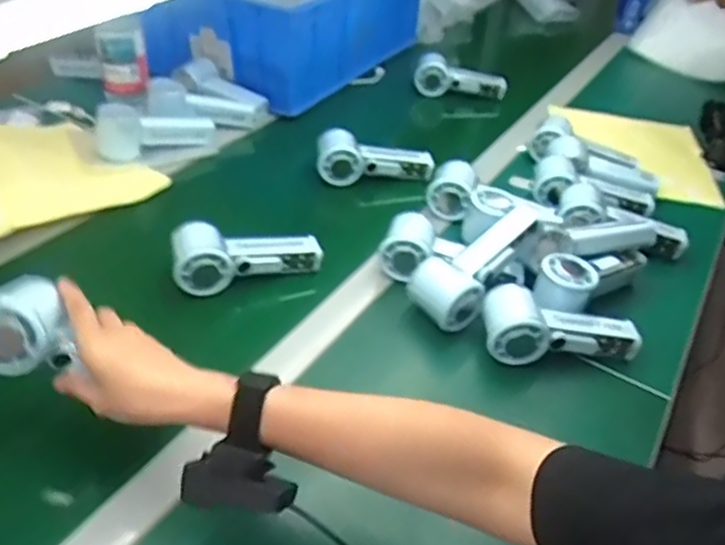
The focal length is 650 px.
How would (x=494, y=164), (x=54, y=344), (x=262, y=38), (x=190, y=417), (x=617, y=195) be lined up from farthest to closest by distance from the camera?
(x=494, y=164) → (x=262, y=38) → (x=617, y=195) → (x=54, y=344) → (x=190, y=417)

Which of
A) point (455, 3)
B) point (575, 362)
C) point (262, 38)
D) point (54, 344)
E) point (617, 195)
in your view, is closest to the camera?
point (54, 344)

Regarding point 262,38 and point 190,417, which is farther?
point 262,38

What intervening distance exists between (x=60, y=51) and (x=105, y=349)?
0.795 meters

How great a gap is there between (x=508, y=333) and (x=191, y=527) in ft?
1.057

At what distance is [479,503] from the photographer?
1.277ft

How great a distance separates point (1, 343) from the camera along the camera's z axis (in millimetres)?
479

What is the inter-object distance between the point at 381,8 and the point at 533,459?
3.441ft

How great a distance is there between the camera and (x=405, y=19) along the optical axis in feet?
4.439

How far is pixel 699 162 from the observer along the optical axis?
3.414ft

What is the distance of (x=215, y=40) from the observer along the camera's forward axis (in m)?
1.039

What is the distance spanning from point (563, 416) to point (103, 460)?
0.433 m

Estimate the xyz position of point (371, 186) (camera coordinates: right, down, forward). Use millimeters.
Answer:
(12, -119, 910)

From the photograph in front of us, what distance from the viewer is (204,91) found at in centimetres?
100.9

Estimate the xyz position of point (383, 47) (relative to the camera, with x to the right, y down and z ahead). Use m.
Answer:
(0.041, -0.447, 1.297)

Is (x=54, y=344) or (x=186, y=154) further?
(x=186, y=154)

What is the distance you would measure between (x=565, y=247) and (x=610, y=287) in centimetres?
8.7

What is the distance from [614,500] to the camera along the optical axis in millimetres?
326

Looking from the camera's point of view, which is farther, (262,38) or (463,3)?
(463,3)

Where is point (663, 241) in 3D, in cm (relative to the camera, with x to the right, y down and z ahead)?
(37.4, -3.8, 81.1)

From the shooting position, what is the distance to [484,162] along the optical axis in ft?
3.812

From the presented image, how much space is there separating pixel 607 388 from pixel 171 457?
1.365 feet

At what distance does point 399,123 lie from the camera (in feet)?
4.198
